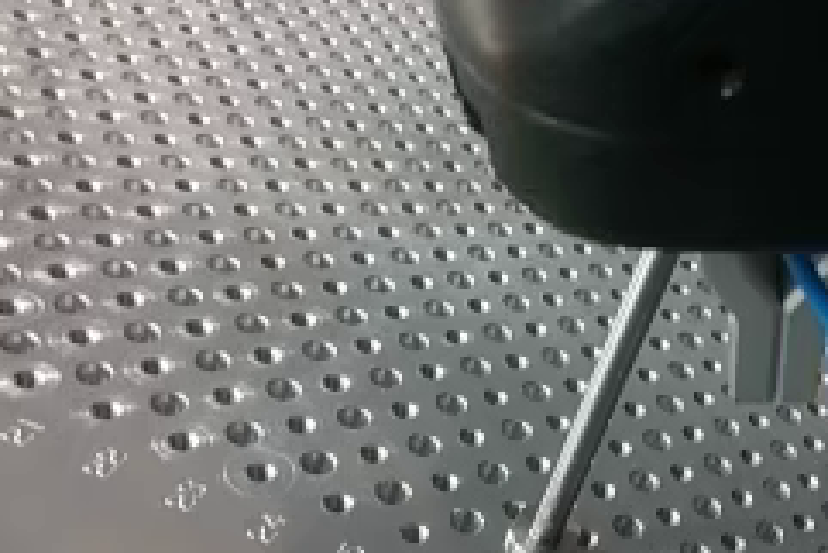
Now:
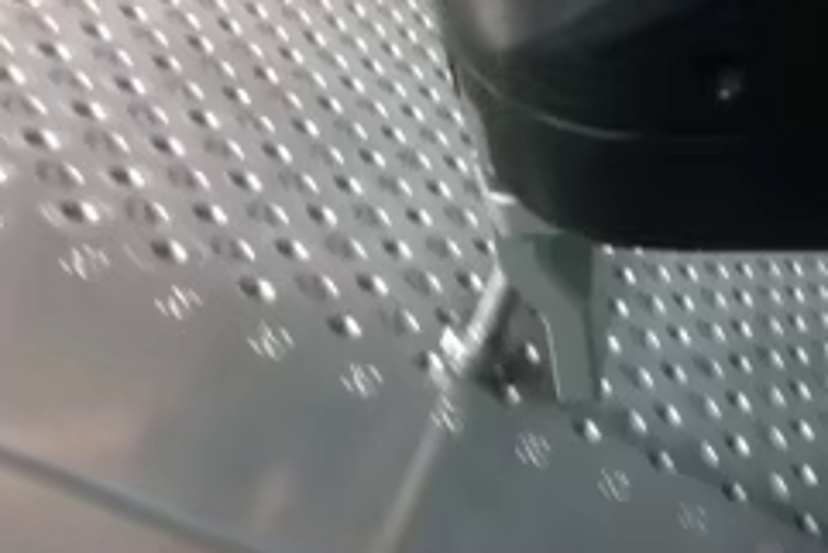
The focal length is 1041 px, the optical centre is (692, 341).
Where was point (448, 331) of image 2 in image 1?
[513, 526]
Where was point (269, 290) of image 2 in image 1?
[350, 502]
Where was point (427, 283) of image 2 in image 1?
[498, 473]
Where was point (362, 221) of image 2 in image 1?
[442, 411]
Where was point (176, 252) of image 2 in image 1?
[268, 471]
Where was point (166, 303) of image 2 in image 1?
[259, 531]
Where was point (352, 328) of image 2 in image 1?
[423, 533]
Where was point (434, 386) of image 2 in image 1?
out of view
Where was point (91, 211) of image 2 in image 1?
[198, 439]
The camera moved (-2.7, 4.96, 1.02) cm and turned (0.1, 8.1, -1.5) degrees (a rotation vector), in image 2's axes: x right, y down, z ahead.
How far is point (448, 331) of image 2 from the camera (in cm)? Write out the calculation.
In image 1: (513, 526)
Lens distortion: small
Without the rotation = (513, 526) rotated by (-0.1, -8.1, 1.5) degrees = (351, 528)
Parallax in y = 528 - 331 = 197 px
Pixels from centre = 528 - 341 = 187 px
Depth = (focal length * move down - pixels from centre * move ahead) / parallax = (1041 * 4.96 - 187 * 1.02) / 197 = (5163.36 - 190.74) / 197 = 4972.62 / 197 = 25.2 cm
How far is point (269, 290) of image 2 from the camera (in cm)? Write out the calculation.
In image 1: (350, 502)
Lens distortion: small
Without the rotation = (350, 502) rotated by (-0.1, -8.1, 1.5) degrees = (173, 502)
Parallax in y = 502 - 290 = 212 px
Pixels from centre = 502 - 341 = 161 px
Depth = (focal length * move down - pixels from centre * move ahead) / parallax = (1041 * 4.96 - 161 * 1.02) / 212 = (5163.36 - 164.22) / 212 = 4999.14 / 212 = 23.6 cm
